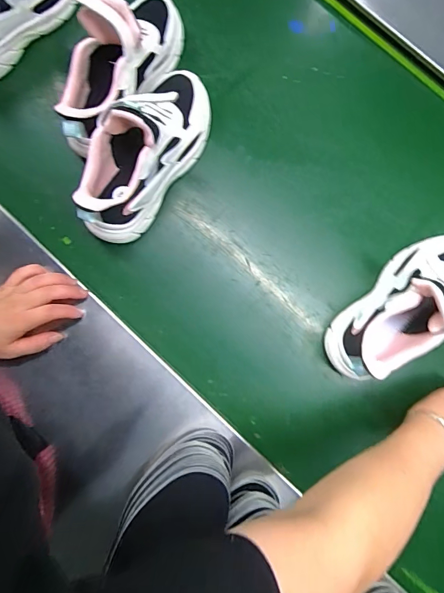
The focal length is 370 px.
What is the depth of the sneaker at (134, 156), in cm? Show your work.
Opposite edges: (196, 74), (86, 227)
True size across the view ≈ 22.9 cm
Apparent size = √((196 - 86)² + (227 - 74)²) = 188 px
Distance from the camera = focal length · true size / apparent size = 370 · 22.9 / 188 = 45.1 cm
